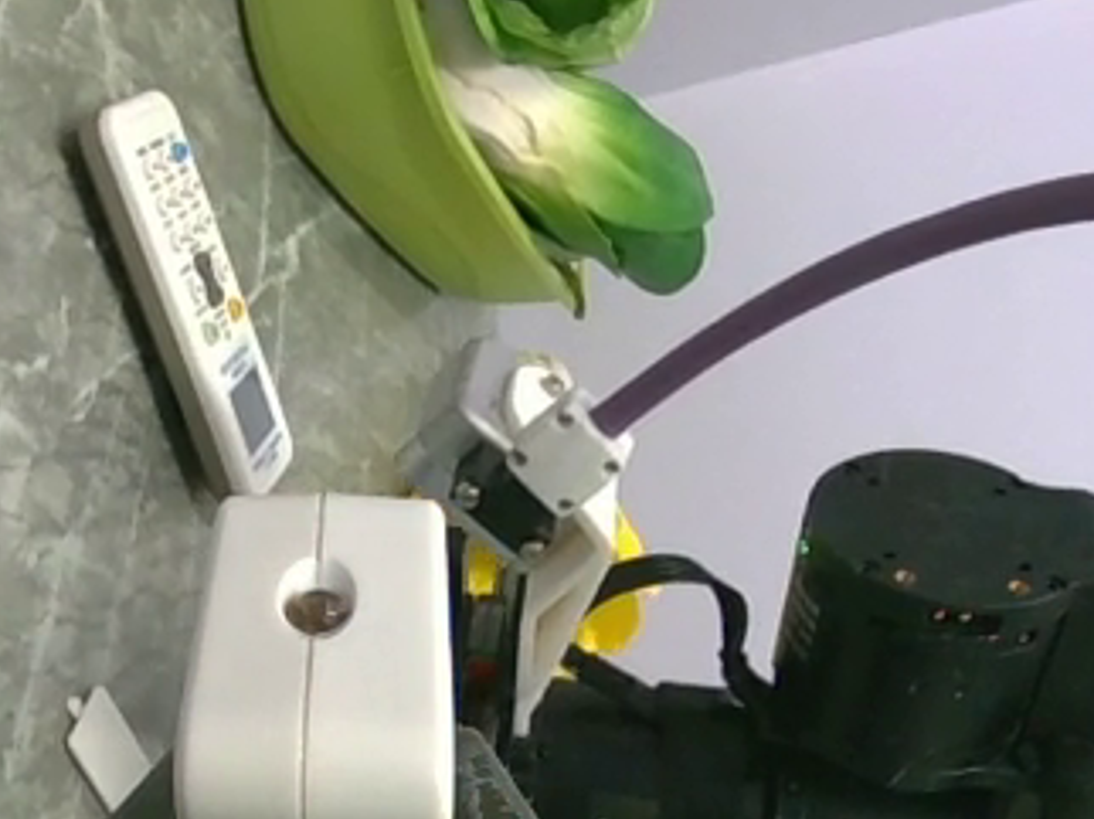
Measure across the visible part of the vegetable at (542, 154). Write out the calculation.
Actual span ≈ 6.9 cm
Opposite edges: (509, 196), (601, 83)
Apparent span = √((601 − 509)² + (196 − 83)²) = 146 px
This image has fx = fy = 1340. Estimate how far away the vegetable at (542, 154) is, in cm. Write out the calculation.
Distance = focal length × actual span ÷ apparent span = 1340 × 6.9 ÷ 146 = 63.3 cm
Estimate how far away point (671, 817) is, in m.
0.321
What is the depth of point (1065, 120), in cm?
87.5
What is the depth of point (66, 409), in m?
0.378
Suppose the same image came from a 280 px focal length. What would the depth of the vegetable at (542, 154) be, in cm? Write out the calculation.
Distance = focal length × actual span ÷ apparent span = 280 × 6.9 ÷ 146 = 13.2 cm
